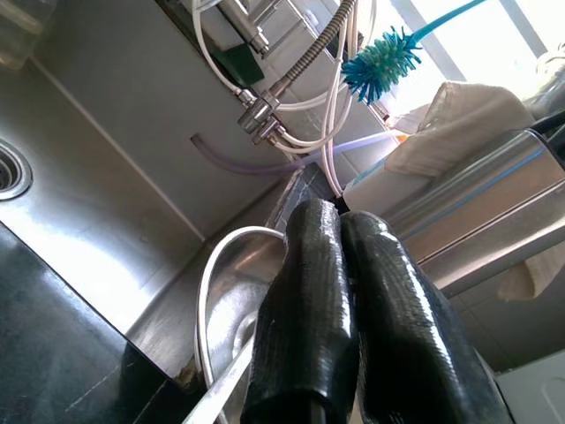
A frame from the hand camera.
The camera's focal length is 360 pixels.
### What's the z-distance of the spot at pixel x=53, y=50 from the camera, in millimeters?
roughly 568mm

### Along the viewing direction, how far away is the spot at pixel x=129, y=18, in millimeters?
roughly 523mm

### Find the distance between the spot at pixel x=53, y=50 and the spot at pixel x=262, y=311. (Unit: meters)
roughly 0.682m

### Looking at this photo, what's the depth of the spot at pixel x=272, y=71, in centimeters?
roughly 55.6cm

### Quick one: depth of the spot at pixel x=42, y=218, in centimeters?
roughly 44.2cm

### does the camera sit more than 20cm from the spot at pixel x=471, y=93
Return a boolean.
true

